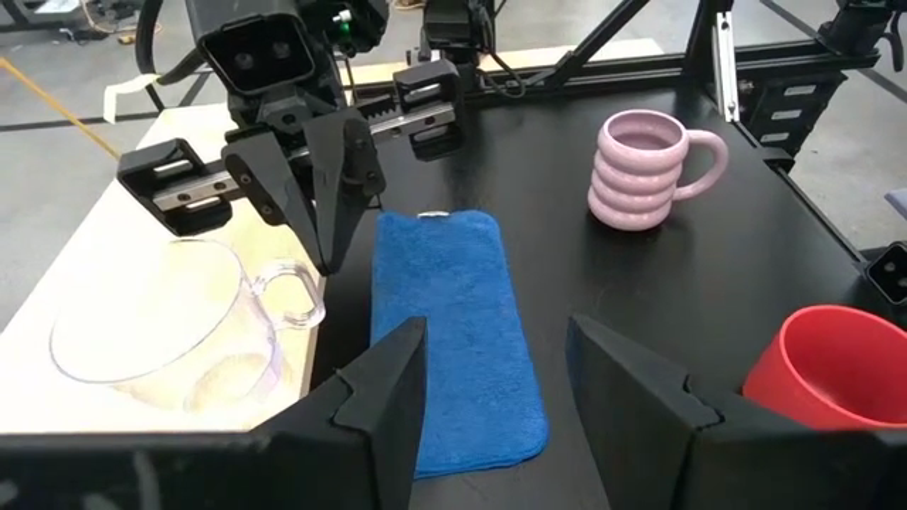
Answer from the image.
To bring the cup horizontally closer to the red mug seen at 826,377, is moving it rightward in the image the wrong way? no
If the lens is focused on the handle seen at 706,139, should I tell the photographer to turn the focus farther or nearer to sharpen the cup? nearer
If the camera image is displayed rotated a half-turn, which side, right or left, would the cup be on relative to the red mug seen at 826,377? right
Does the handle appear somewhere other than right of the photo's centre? no
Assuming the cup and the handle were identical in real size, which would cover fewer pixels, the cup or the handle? the handle
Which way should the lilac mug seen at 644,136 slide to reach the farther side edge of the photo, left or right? left
